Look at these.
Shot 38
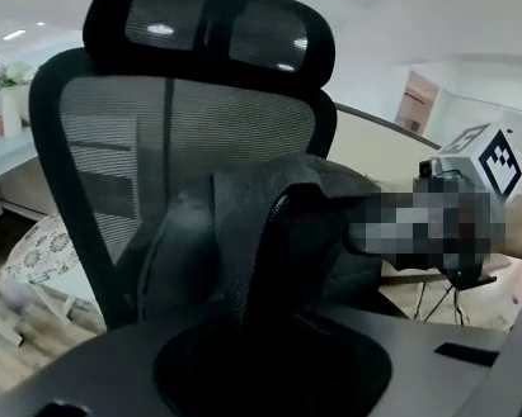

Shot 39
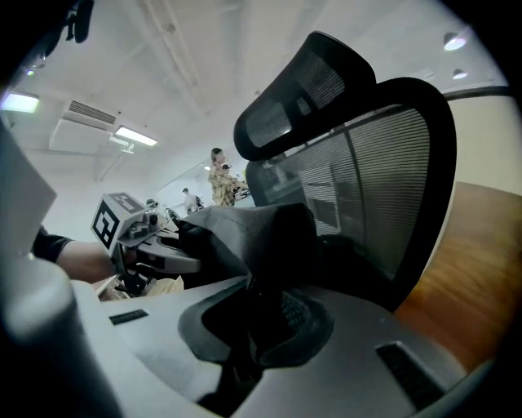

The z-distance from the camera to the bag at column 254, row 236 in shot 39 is 9.8 centimeters.
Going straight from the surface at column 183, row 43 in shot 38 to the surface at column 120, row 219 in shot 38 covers 28.4 centimeters.
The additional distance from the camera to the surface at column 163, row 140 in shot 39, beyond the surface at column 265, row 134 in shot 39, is 249.1 centimeters.
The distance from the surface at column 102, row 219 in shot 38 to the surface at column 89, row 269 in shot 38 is 8.2 centimeters.
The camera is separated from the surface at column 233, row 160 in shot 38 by 35.4 centimeters.
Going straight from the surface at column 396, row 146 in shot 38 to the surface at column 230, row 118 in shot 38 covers 87.7 centimeters.
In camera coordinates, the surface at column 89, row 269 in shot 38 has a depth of 23.4 centimeters.
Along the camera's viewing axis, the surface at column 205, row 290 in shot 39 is 7.0 centimeters out.
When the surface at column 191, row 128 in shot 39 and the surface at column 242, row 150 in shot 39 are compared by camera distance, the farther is the surface at column 191, row 128 in shot 39.
